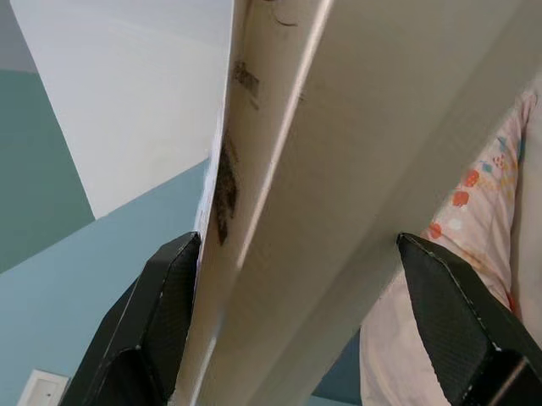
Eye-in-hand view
depth check: the point at (248, 371) vs the point at (335, 122), which is farther
the point at (248, 371)

Camera distance of the point at (240, 174)?
approx. 90mm

what is distance of the point at (391, 222) to the camera
approx. 106mm

the camera and the point at (356, 297) less than 200mm apart? Reply YES or NO.
YES

